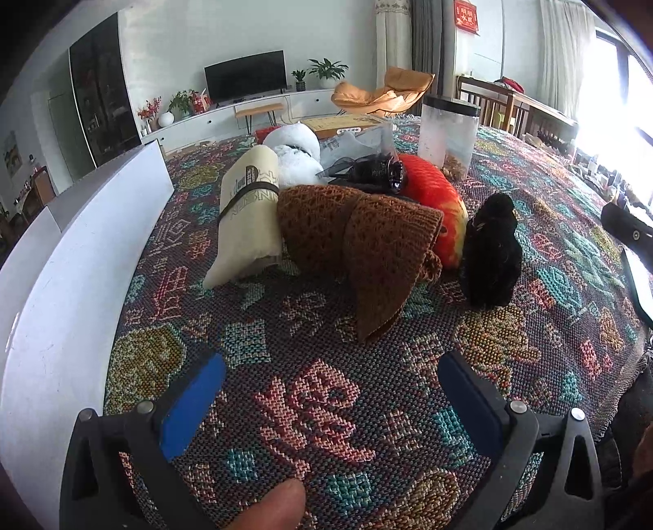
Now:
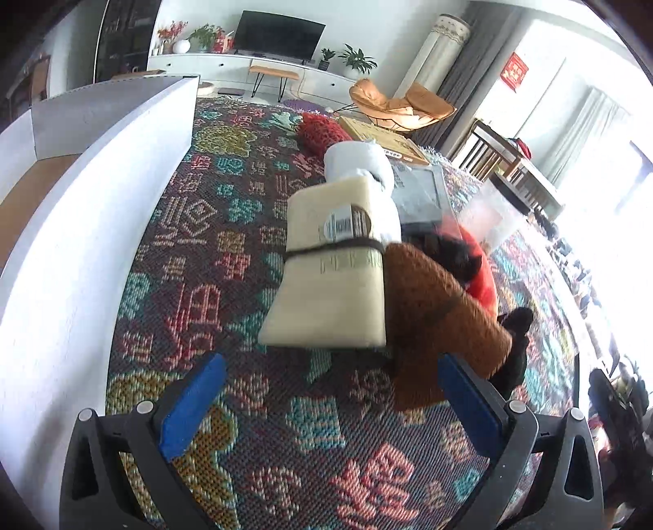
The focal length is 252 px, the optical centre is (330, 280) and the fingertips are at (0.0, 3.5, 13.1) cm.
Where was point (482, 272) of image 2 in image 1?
[420, 177]
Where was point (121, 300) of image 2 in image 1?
[127, 294]
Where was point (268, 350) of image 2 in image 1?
[214, 293]
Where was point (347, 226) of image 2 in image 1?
[243, 181]
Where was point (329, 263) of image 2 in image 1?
[234, 211]
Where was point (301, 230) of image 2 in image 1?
[222, 201]
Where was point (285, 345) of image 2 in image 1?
[217, 281]
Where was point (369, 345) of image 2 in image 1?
[258, 255]
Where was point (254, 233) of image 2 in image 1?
[214, 225]
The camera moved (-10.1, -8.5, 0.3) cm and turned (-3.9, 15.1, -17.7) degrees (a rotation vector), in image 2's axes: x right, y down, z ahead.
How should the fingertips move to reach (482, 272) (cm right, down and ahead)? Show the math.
In image 1: (420, 177)
Lens distortion: too large to triangulate
Depth by eye: about 23.3 cm
Right of the camera: about 16.2 cm
Down from the camera: about -0.9 cm
Offset = (right, down, depth) - fingertips = (16.2, -0.9, 23.3) - (0.0, 3.5, 13.1) = (16.2, -4.4, 10.2) cm
Between the fingers? no
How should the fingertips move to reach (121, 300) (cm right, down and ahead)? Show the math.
In image 1: (127, 294)
Lens distortion: too large to triangulate
Depth by eye: about 13.6 cm
Right of the camera: about -15.2 cm
Down from the camera: about 1.5 cm
Offset = (right, down, depth) - fingertips = (-15.2, 1.5, 13.6) - (0.0, 3.5, 13.1) = (-15.2, -2.0, 0.5) cm
Between the fingers? no
